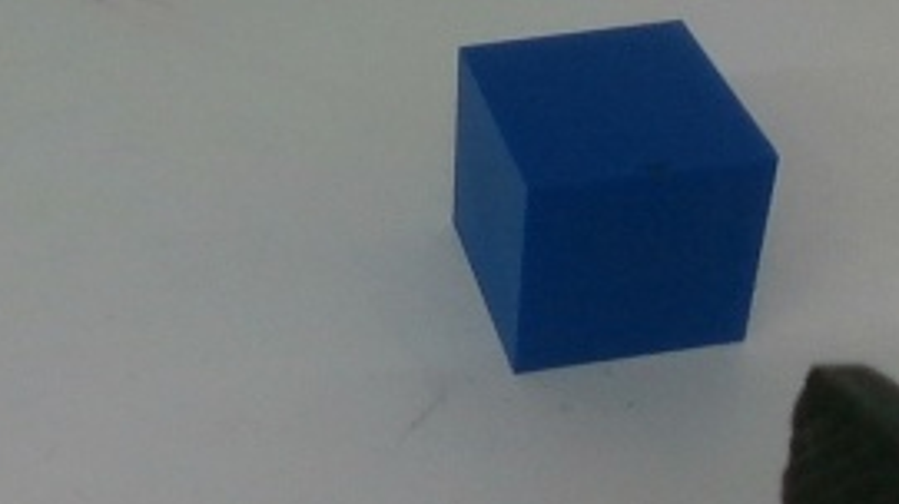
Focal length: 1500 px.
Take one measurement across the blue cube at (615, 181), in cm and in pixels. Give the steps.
Actual size ≈ 6.9 cm
Opposite edges: (597, 32), (637, 355)
Size in pixels = √((637 − 597)² + (355 − 32)²) = 325 px
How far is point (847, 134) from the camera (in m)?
0.379
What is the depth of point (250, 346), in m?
0.324
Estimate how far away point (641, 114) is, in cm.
30.4
